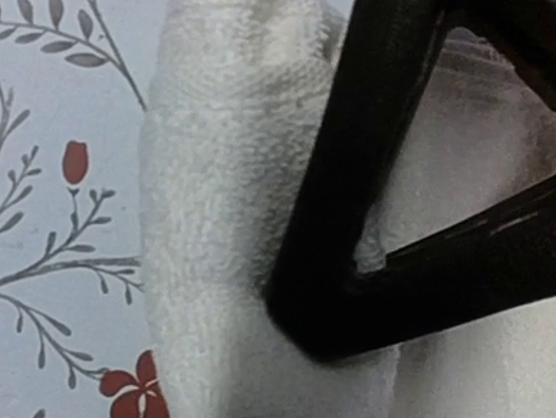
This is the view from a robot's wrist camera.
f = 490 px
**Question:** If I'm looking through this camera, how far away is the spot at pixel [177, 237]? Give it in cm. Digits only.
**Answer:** 8.9

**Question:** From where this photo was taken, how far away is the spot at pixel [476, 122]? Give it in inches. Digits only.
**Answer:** 4.4

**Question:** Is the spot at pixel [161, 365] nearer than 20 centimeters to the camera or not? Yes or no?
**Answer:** yes

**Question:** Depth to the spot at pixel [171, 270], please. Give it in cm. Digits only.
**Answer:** 8.9

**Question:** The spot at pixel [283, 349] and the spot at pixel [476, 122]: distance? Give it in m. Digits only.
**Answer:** 0.071

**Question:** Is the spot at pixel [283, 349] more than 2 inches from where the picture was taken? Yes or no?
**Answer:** yes

